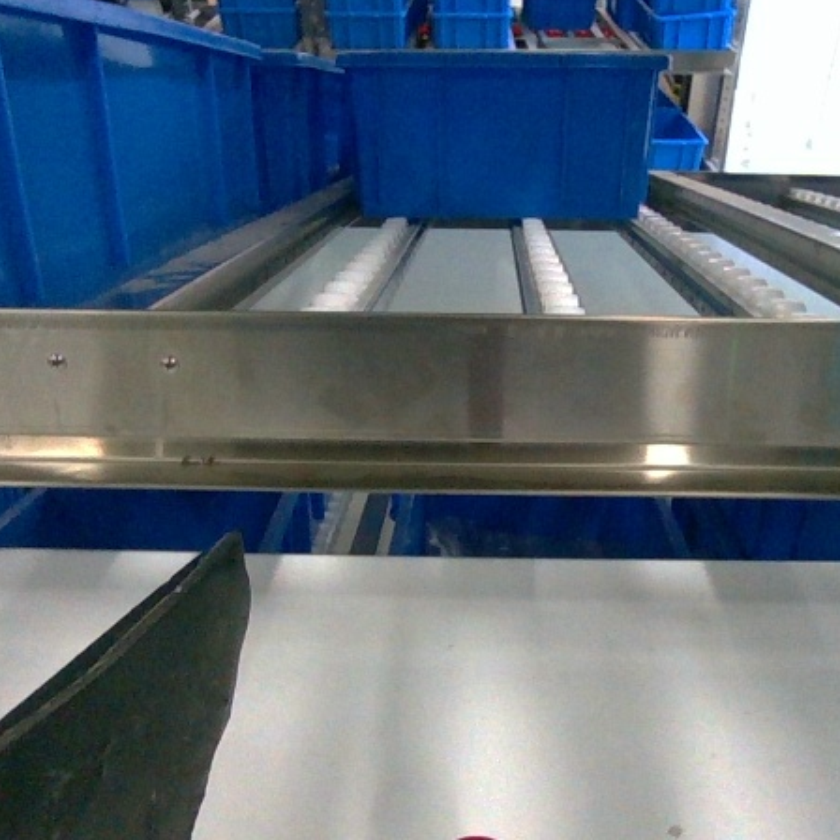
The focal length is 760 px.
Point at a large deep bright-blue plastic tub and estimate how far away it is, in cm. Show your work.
Location: (465, 135)
Opposite edges: (356, 133), (647, 135)
Apparent size = √((647 − 356)² + (135 − 133)²) = 291 px
Actual size ≈ 31.1 cm
Distance from the camera = focal length × actual size / apparent size = 760 × 31.1 / 291 = 81.2 cm
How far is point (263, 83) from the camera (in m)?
0.76
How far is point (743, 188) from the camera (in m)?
1.25
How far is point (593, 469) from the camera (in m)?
0.40
